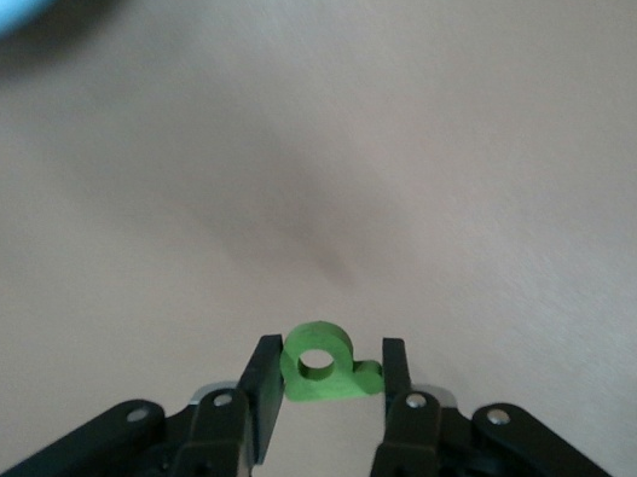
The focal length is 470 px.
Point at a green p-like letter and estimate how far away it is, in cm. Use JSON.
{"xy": [345, 379], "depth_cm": 14.7}
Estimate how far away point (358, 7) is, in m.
0.209
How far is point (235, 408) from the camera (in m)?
0.114
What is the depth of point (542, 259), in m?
0.214
